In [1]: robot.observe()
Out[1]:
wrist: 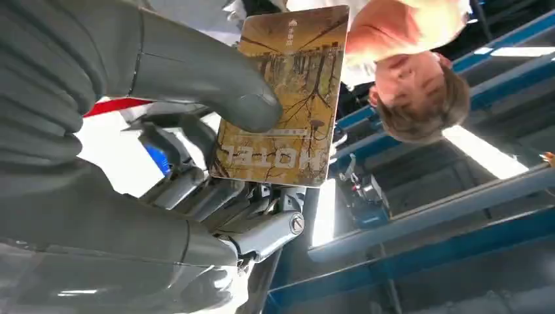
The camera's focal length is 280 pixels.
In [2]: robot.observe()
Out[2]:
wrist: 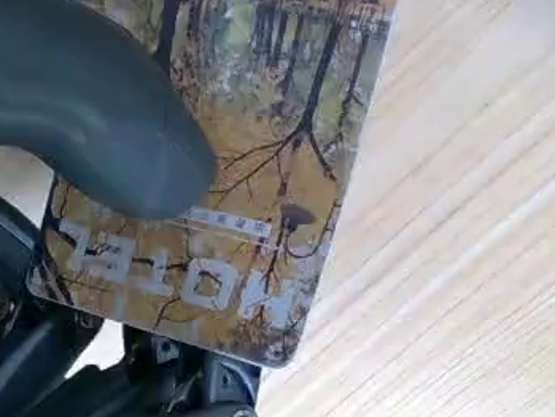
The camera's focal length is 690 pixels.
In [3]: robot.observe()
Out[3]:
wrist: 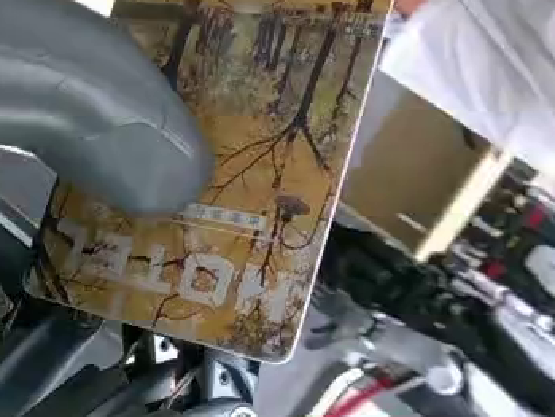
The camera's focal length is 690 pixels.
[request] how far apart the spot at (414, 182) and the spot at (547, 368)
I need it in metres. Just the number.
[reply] 0.92
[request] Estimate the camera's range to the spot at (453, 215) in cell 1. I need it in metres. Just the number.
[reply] 2.17
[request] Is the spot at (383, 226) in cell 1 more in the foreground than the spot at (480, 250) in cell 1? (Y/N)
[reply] N
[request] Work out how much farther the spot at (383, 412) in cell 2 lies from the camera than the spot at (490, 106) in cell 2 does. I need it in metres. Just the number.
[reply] 0.04
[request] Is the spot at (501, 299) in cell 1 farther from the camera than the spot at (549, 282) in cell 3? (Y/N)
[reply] N
